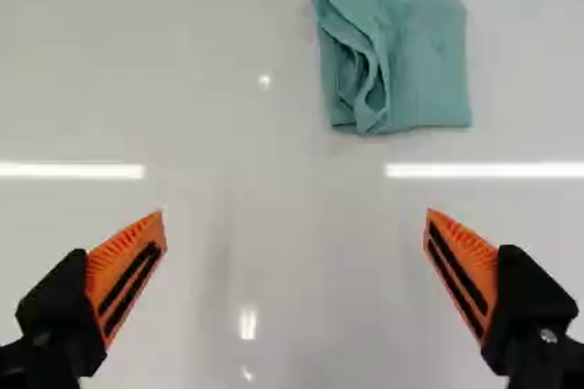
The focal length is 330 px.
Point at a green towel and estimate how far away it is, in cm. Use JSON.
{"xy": [390, 52], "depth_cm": 36.1}
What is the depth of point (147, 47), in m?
0.402
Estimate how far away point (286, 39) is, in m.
0.408
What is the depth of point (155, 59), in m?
0.392
